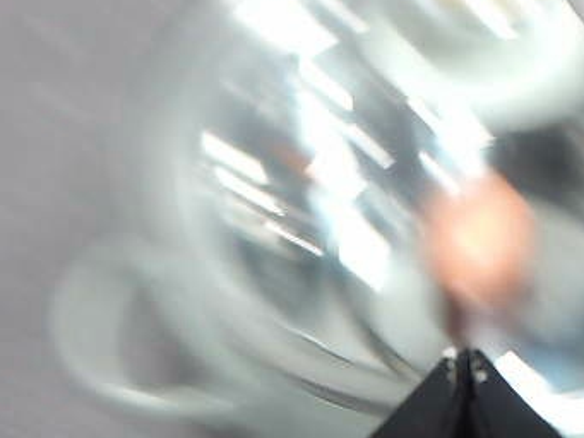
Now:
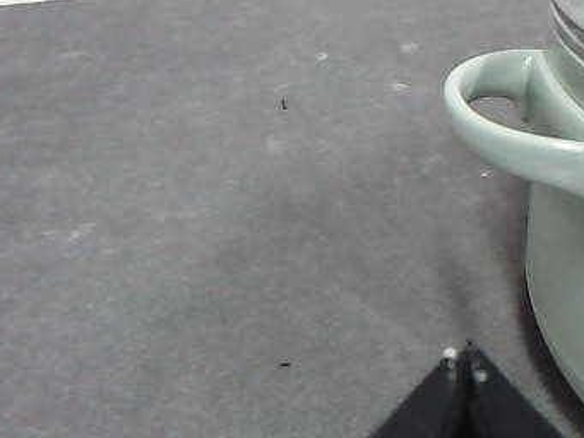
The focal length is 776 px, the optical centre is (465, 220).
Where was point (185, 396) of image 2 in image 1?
out of view
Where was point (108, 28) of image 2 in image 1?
out of view
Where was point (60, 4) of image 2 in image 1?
out of view
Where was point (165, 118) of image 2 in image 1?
out of view
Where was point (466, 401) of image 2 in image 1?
on the gripper
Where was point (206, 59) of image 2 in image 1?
out of view
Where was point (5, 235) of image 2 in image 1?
out of view
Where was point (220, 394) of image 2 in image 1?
out of view
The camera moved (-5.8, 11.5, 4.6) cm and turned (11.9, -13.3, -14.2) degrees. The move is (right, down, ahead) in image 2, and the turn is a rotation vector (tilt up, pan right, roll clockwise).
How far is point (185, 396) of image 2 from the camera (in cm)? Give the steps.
Same point in image 1: out of view, so can't triangulate
Depth ≈ 29.3 cm
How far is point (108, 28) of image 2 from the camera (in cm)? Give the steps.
Same point in image 1: out of view, so can't triangulate
Depth ≈ 64.1 cm
